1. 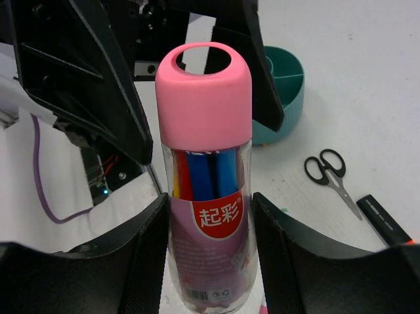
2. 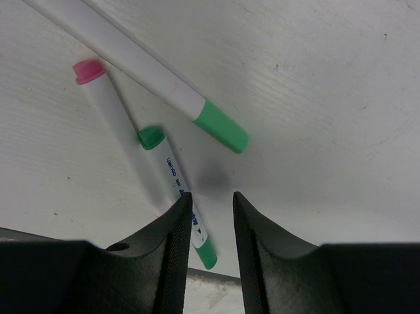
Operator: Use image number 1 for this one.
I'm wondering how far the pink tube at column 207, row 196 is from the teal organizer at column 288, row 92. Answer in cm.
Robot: 32.9 cm.
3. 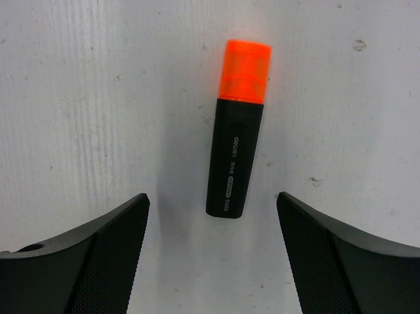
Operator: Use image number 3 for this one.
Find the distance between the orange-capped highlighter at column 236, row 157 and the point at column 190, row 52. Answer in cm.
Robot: 6.7 cm.
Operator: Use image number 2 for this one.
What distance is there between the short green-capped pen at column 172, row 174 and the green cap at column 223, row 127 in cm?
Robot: 4.0 cm.
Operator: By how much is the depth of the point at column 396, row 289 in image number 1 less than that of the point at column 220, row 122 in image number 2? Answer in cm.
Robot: 8.9 cm.
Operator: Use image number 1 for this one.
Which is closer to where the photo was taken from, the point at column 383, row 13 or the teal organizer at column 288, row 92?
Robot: The teal organizer at column 288, row 92.
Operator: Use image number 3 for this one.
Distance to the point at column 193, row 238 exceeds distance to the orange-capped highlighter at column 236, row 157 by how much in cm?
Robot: 2.4 cm.
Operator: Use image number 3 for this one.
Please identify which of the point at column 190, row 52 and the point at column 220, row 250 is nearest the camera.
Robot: The point at column 190, row 52.
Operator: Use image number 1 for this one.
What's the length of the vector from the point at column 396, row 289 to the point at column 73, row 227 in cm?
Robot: 54.2 cm.
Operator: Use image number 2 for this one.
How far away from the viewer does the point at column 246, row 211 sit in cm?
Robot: 10.9 cm.
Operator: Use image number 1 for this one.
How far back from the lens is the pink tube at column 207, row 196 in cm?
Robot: 11.0 cm.
